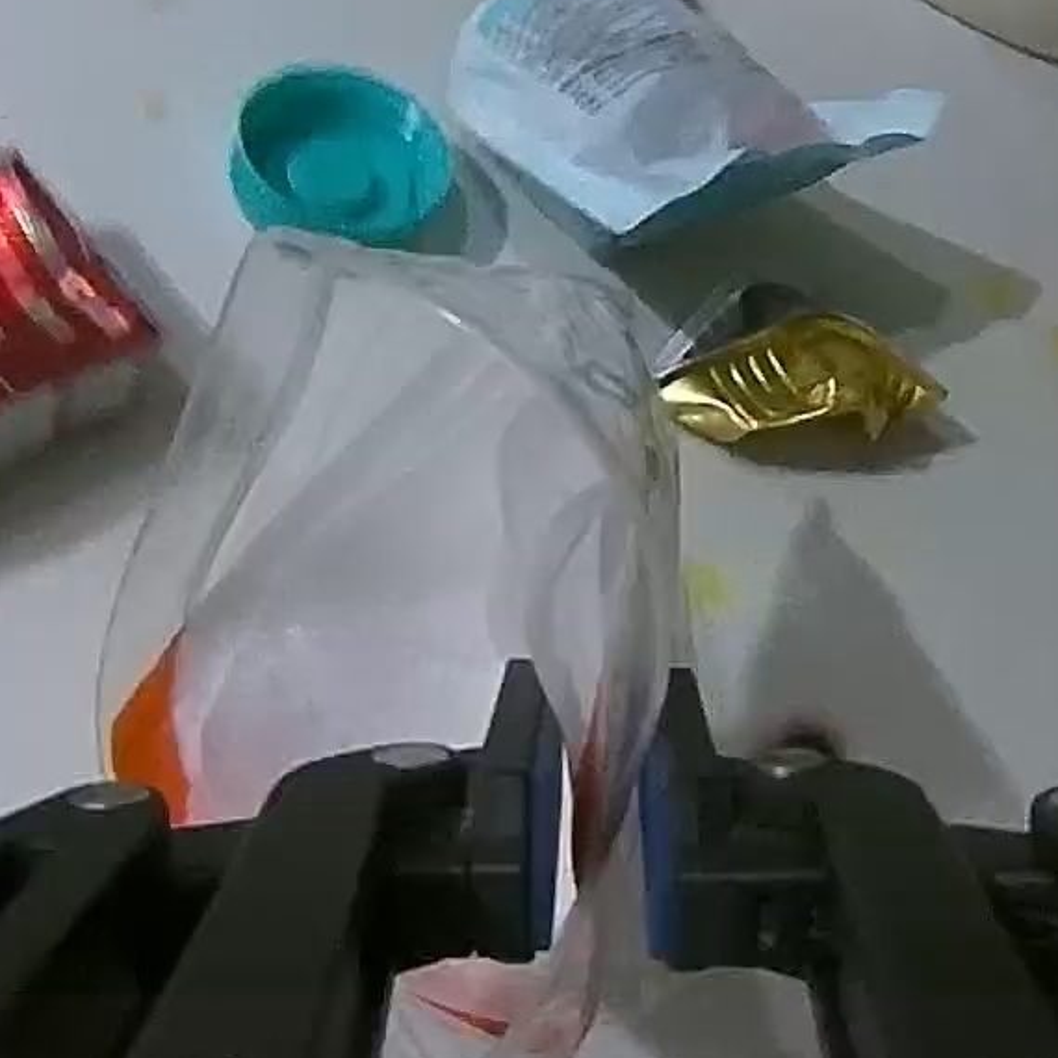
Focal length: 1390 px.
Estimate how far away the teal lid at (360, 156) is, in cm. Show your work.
Actual size ~ 4.9 cm
Endpoints: (236, 137), (451, 170)
Apparent size = sqrt((451 - 236)**2 + (170 - 137)**2) = 218 px
Depth = focal length * actual size / apparent size = 1390 * 4.9 / 218 = 31.2 cm
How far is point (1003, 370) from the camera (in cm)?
37.4
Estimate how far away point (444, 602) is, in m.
0.143
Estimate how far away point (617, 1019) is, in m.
0.227
